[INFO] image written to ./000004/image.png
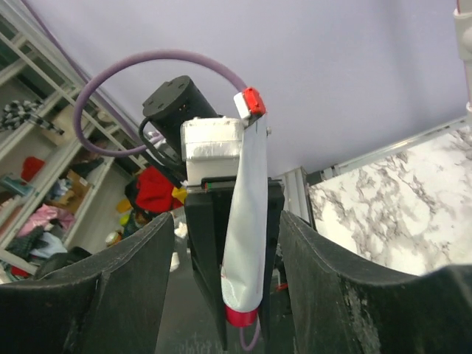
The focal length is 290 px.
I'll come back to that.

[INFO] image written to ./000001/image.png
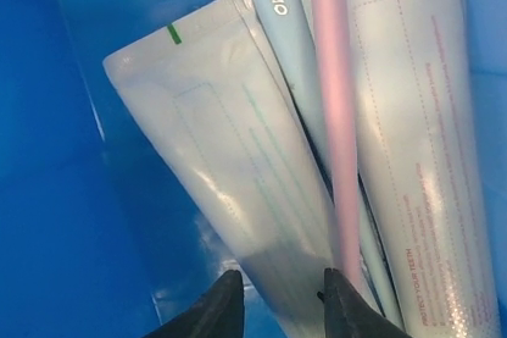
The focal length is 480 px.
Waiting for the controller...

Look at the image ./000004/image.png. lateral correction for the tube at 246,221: Right.
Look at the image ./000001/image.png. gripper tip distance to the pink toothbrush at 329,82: 6cm.
